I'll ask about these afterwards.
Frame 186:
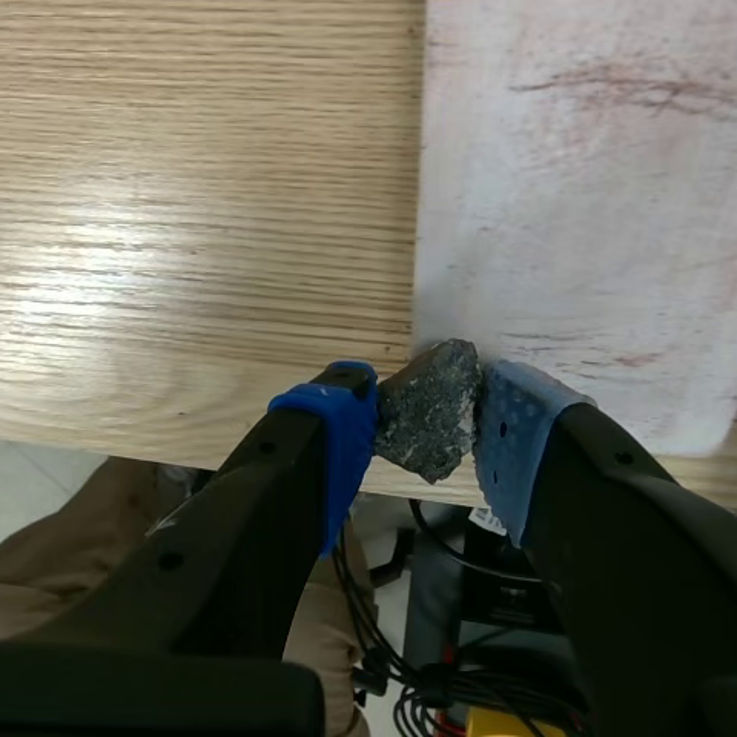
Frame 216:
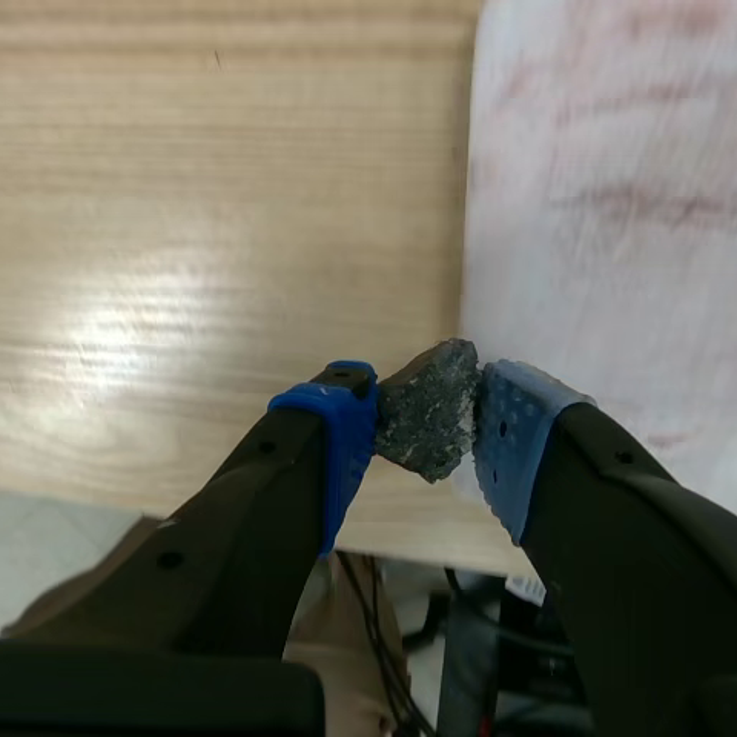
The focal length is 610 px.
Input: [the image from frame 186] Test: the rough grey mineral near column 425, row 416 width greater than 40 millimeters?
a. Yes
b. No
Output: b
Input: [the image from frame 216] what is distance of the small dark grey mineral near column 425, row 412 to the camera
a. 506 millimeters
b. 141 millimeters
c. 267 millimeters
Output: b
